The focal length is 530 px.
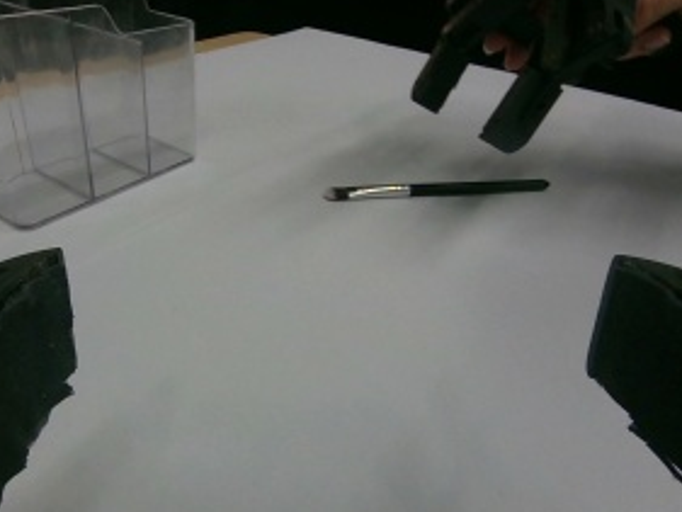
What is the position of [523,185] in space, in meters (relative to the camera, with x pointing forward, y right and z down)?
(0.363, 0.119, -0.047)

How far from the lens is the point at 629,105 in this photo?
0.55 meters

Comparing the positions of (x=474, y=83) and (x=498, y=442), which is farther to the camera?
(x=474, y=83)

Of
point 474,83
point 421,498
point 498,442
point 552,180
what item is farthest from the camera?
point 474,83

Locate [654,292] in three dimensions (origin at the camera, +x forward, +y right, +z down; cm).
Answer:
(8.0, 4.4, 0.5)

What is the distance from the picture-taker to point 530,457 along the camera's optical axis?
0.612ft

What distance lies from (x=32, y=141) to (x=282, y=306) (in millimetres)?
144

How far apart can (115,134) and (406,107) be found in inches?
10.95

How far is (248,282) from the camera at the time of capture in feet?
0.80

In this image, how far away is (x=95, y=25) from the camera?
239mm

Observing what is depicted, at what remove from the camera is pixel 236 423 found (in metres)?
0.18

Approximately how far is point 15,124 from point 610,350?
0.25m

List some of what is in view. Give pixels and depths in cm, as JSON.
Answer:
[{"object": "brush", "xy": [440, 185], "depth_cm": 34.9}, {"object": "organizer", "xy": [59, 95], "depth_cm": 23.9}]

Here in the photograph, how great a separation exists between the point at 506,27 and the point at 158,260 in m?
0.24

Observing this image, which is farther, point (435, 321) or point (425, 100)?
point (425, 100)

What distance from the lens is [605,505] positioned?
175 mm

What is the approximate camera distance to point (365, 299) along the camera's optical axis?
0.25 m

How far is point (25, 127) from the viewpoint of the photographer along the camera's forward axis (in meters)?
0.23
